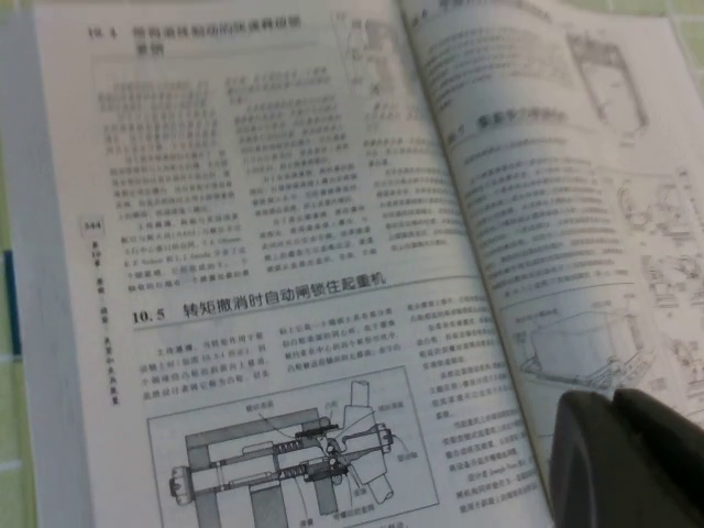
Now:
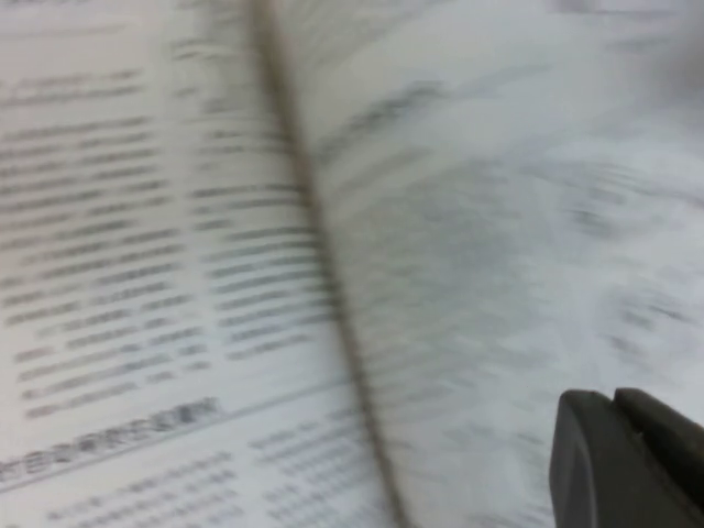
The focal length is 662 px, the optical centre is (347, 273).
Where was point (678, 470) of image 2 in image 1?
on the gripper
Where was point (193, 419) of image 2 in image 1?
[368, 284]
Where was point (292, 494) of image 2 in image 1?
[434, 343]
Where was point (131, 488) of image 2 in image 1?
[329, 322]
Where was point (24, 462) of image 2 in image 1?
[265, 296]
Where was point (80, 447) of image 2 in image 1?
[298, 292]
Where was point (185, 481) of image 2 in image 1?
[362, 322]
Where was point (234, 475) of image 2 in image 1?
[395, 324]
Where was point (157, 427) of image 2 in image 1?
[345, 286]
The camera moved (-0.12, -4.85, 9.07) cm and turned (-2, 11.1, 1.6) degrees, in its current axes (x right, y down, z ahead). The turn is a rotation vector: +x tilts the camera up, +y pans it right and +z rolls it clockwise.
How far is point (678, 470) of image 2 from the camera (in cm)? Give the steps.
In image 1: it moves with the camera, so can't triangulate
Depth ~ 8.8 cm
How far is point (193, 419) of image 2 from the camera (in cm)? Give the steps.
In image 1: (368, 284)
Lens distortion: small
With the camera's turn undone = (368, 284) rotated by (2, -11.1, -1.6) degrees = (239, 262)
Shift in y = 262 - 419 = -157 px
Pixels from centre = 262 - 273 = -11 px
Depth = (focal length * move down - pixels from centre * move ahead) / shift = (662 * (-4.85) - (-11) * 9.07) / (-157) = (-3210.7 - (-99.77)) / (-157) = -3110.93 / (-157) = 19.8 cm
